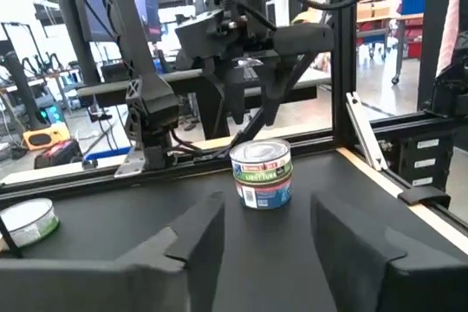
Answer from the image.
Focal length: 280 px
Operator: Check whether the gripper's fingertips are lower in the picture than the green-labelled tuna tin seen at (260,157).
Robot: yes
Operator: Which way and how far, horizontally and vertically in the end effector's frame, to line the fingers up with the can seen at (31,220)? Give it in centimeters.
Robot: 30.1 left, then 15.7 down
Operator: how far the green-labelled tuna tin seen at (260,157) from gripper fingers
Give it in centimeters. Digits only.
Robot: 26.1
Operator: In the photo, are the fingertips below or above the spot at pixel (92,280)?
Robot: above
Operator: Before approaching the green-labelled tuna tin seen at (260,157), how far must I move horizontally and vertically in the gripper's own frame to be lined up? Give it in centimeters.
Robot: 1.5 right, then 6.9 down
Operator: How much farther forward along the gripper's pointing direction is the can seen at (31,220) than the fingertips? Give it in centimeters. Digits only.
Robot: 23.6
